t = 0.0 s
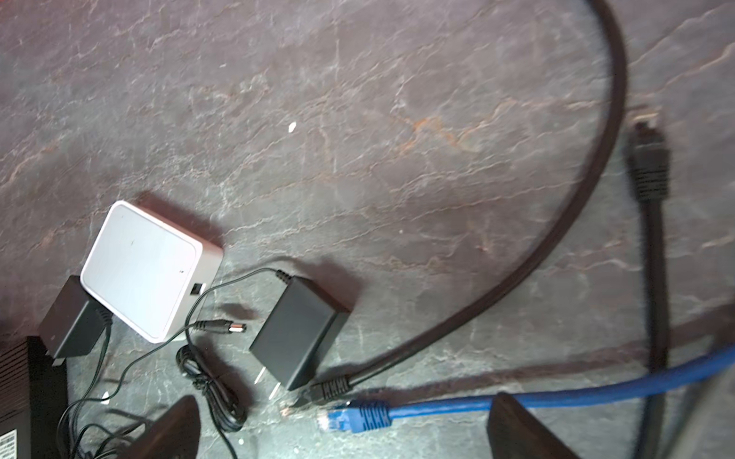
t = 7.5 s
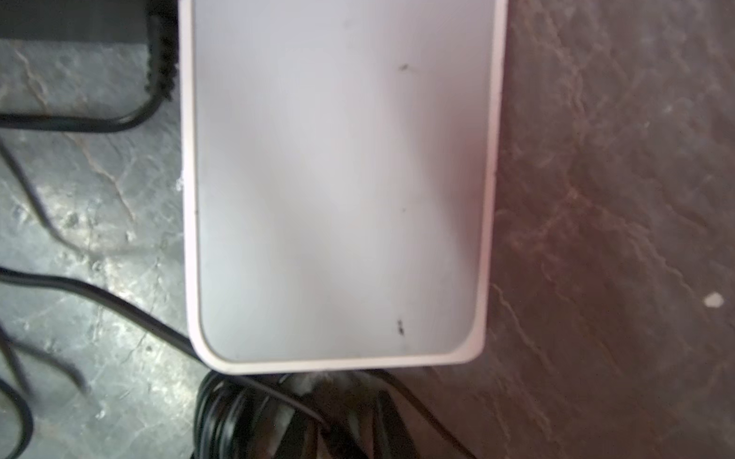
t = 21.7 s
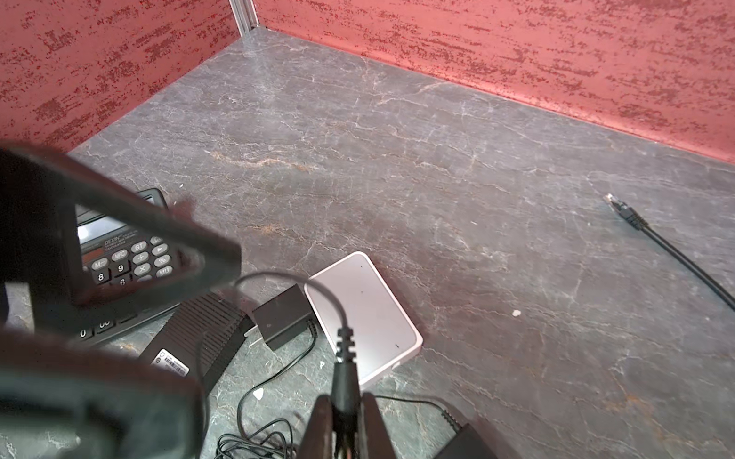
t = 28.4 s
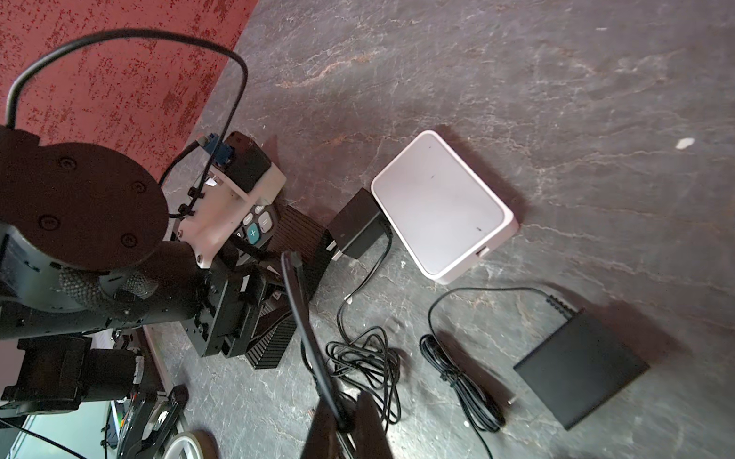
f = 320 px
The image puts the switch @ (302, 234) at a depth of 30.6 cm.
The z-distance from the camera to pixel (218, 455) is 31.6 cm.
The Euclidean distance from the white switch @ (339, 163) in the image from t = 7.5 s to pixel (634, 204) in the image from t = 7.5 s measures 10.5 cm.
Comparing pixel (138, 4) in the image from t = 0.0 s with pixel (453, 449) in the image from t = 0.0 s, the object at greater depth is pixel (138, 4) in the image from t = 0.0 s.
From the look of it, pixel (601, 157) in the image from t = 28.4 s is 21.8 cm from the camera.
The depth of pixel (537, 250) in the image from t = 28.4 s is 22.1 cm.
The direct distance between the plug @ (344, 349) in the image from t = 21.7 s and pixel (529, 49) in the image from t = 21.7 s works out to 48.0 cm.
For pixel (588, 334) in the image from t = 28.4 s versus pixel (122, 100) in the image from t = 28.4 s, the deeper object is pixel (122, 100) in the image from t = 28.4 s.
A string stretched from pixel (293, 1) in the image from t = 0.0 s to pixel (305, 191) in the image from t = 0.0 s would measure 15.9 cm.
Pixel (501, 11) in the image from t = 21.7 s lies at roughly 43.0 cm from the camera.
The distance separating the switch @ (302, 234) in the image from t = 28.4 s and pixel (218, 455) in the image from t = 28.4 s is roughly 23.4 cm.
